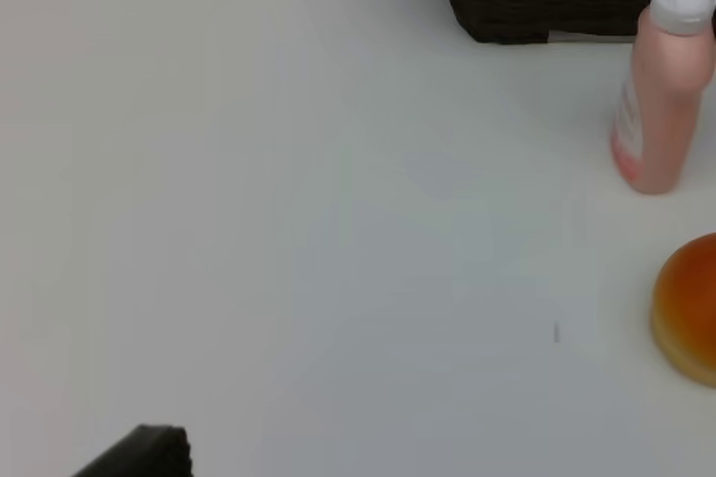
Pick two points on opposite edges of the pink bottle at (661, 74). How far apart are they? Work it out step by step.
Actual size: about 3.6 cm
Edge pixels: (632, 67), (705, 85)
Size in the image = sqrt((705 - 632)^2 + (85 - 67)^2) = 75 px
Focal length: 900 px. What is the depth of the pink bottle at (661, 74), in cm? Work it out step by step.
Depth = focal length * actual size / size in the image = 900 * 3.6 / 75 = 43.2 cm
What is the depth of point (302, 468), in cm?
39.3
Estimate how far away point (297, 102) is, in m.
0.515
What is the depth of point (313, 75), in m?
0.527
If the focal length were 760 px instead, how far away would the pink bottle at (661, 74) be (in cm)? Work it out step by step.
Depth = focal length * actual size / size in the image = 760 * 3.6 / 75 = 36.5 cm
